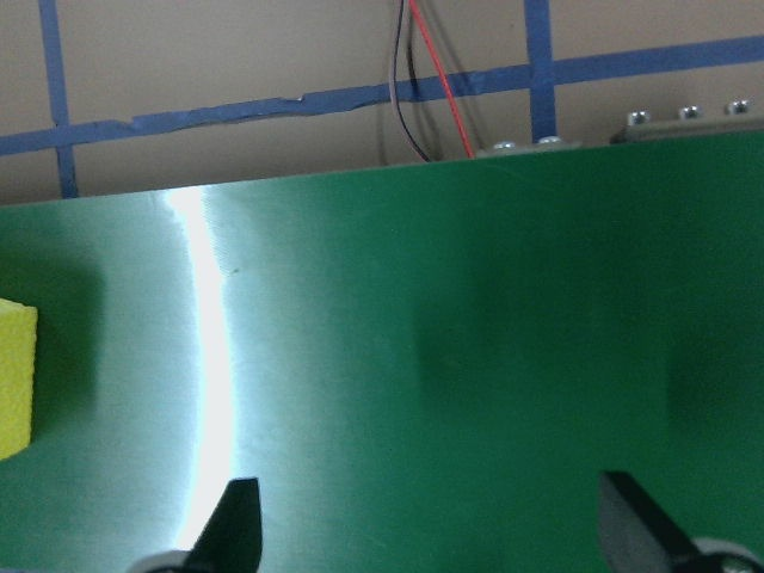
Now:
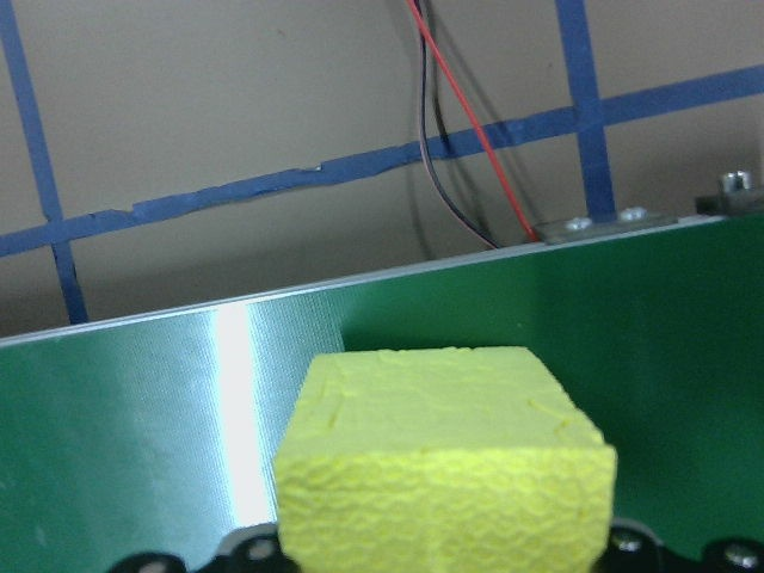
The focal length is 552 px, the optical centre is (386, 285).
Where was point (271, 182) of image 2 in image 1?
[257, 108]
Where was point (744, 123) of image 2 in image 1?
[677, 93]
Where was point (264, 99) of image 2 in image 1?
[259, 33]
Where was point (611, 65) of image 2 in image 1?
[566, 30]
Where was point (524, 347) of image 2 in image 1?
moved
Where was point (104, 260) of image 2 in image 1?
[101, 166]
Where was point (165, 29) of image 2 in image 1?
out of view
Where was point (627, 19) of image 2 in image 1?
out of view
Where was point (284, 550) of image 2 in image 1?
on the gripper
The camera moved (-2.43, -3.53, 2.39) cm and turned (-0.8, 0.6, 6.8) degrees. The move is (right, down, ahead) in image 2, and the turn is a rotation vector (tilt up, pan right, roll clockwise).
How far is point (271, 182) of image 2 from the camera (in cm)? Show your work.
Same point in image 1: (257, 108)
Lens distortion: small
Without the rotation = (257, 108) rotated by (0.8, -0.6, -6.8) degrees = (230, 116)
Parallax in y = 116 − 182 = -66 px
Pixels from centre = 116 − 285 = -169 px
Depth = (focal length × move down − pixels from centre × move ahead) / parallax = (552 × (-3.53) − (-169) × 2.39) / (-66) = (-1948.56 − (-403.91)) / (-66) = -1544.65 / (-66) = 23.4 cm
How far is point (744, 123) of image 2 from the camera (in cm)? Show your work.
Same point in image 1: (677, 93)
Lens distortion: small
Without the rotation = (677, 93) rotated by (0.8, -0.6, -6.8) degrees = (646, 53)
Parallax in x = 646 − 744 = -98 px
Pixels from centre = 646 − 386 = 260 px
Depth = (focal length × move right − pixels from centre × move ahead) / parallax = (552 × (-2.43) − 260 × 2.39) / (-98) = (-1341.36 − 621.4) / (-98) = -1962.76 / (-98) = 20.0 cm
